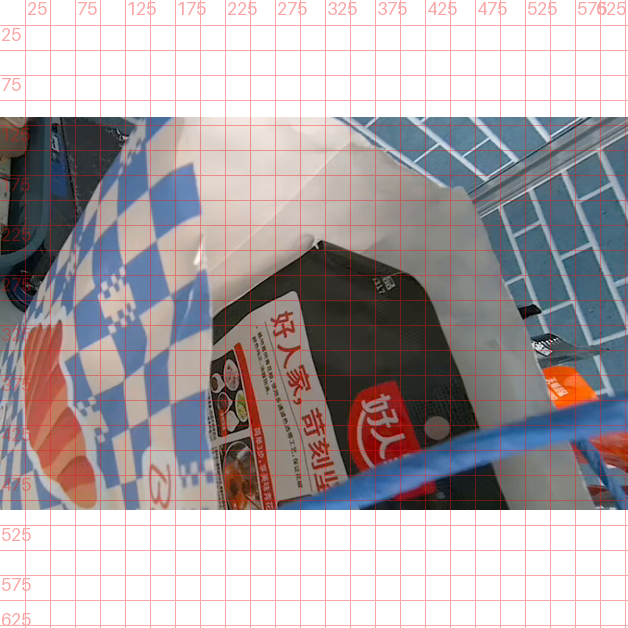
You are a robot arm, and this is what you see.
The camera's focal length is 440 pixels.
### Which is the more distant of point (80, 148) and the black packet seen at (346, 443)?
Point (80, 148)

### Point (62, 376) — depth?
Around 10.5 cm

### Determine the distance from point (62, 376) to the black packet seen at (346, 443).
Around 13.2 cm

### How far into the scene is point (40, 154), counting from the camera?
Around 31.4 cm

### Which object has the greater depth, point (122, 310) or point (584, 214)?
Point (584, 214)

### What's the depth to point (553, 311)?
Around 77.1 cm

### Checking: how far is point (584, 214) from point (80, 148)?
Around 67.9 cm

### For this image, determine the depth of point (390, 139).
Around 66.0 cm

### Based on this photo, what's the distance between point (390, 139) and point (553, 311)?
Around 33.8 cm

